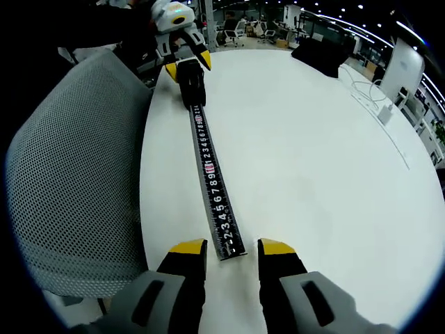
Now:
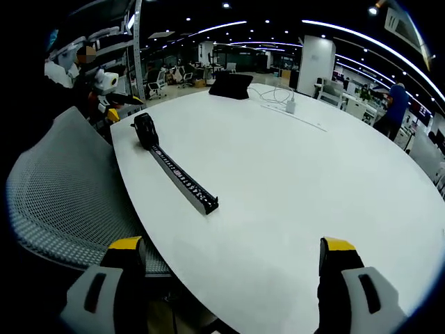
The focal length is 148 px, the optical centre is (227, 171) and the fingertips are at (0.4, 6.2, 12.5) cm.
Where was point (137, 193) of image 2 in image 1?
[149, 174]
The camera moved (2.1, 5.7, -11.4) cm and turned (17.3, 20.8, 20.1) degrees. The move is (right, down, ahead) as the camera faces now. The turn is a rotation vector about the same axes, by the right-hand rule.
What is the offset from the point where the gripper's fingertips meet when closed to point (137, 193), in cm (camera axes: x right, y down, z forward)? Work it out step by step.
Match in image 1: (149, 174)
Lens distortion: large, but it has little effect on this depth
Without the rotation = (149, 174) rotated by (-17.3, -20.8, -20.1) degrees = (65, 282)
Shift in y = 282 − 193 = 89 px
Pixels from centre = 282 − 171 = 111 px
Depth = (focal length × move down − pixels from centre × move ahead) / shift = (148 × 5.7 − 111 × (-11.4)) / 89 = (843.6 − (-1265.4)) / 89 = 2109 / 89 = 23.7 cm
Right of the camera ≈ -16.9 cm
Down from the camera ≈ 4.3 cm
From the fingertips = (right, down, depth) − fingertips = (-16.9, 4.3, 23.7) − (0.4, 6.2, 12.5) = (-17.3, -1.9, 11.2) cm
Between the fingers? no
